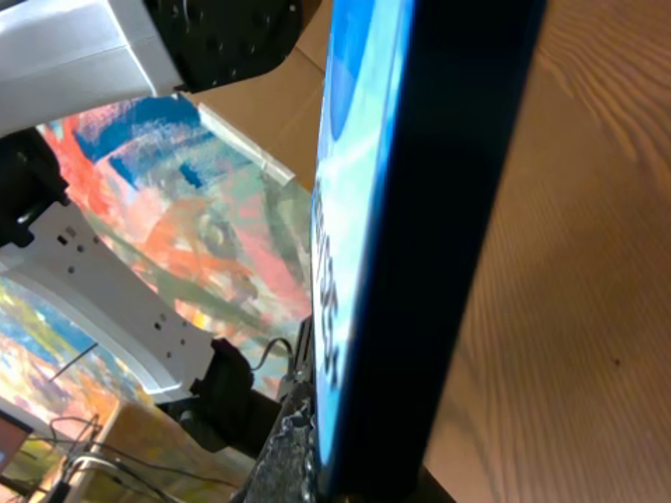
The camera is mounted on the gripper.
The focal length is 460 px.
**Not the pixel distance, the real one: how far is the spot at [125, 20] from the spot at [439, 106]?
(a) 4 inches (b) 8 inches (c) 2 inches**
b

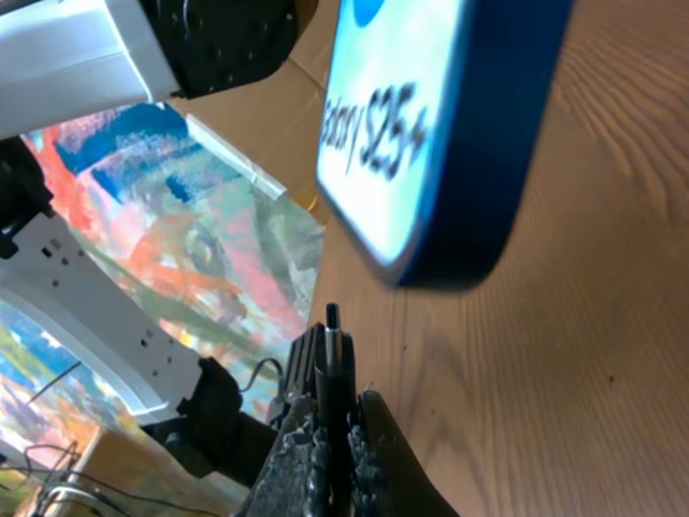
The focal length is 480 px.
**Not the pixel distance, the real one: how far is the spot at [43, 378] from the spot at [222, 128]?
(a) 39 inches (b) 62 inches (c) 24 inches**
a

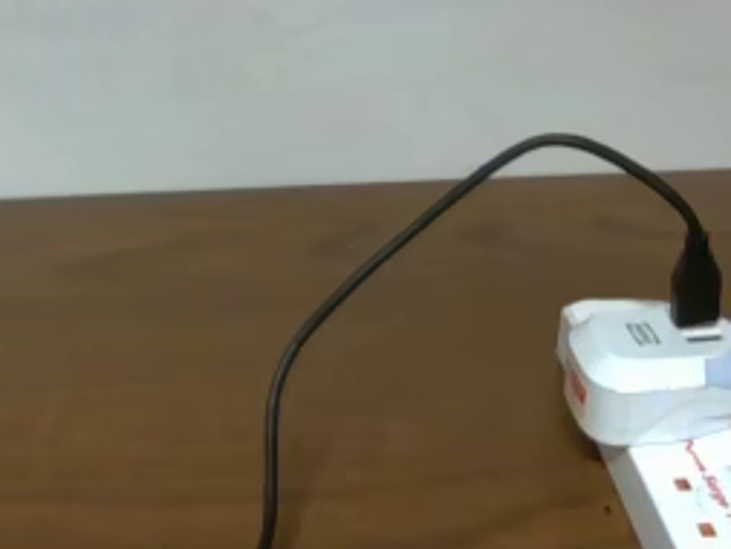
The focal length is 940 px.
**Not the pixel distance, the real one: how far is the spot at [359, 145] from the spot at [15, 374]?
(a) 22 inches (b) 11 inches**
b

